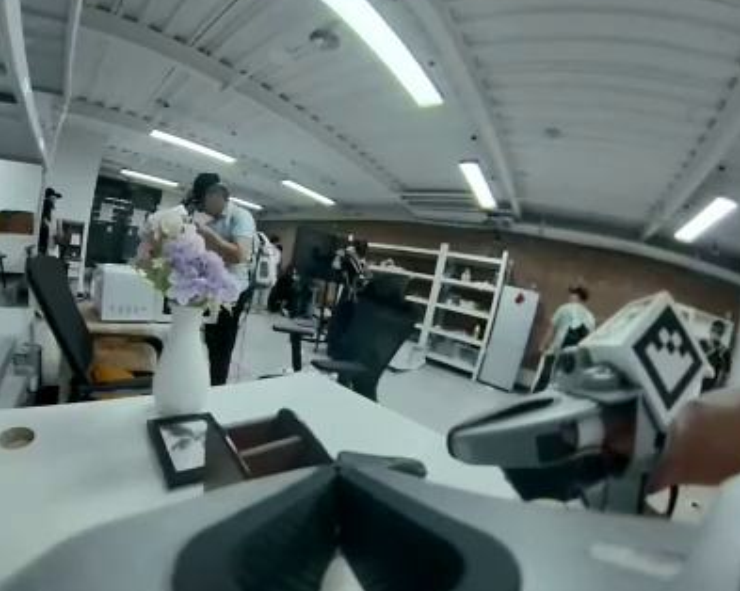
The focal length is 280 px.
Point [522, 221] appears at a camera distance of 172.6 inches.
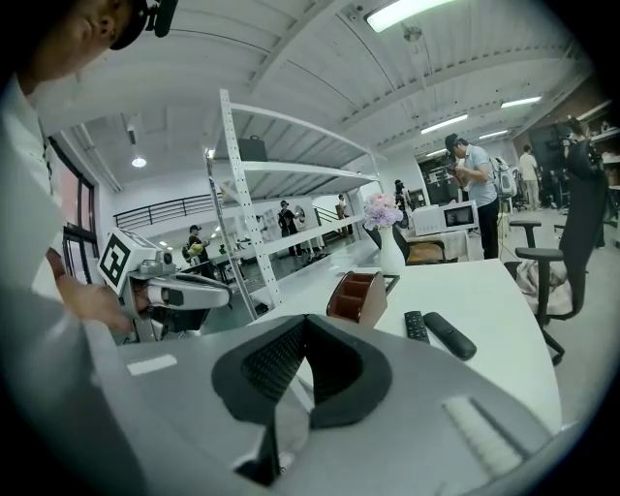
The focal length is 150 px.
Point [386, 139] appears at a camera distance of 134.4 inches.
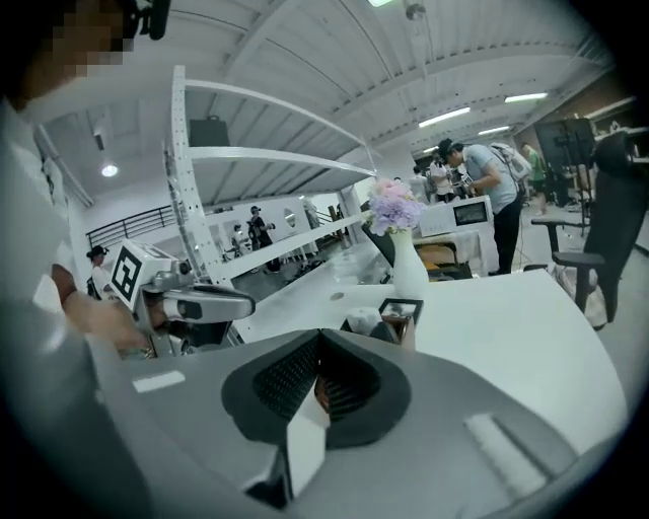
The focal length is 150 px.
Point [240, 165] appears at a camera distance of 24.2 inches.
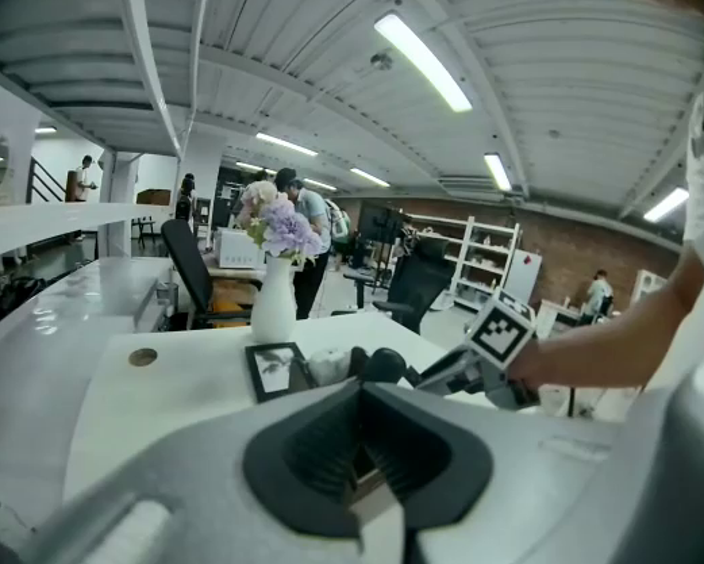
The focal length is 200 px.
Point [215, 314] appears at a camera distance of 28.0 inches.
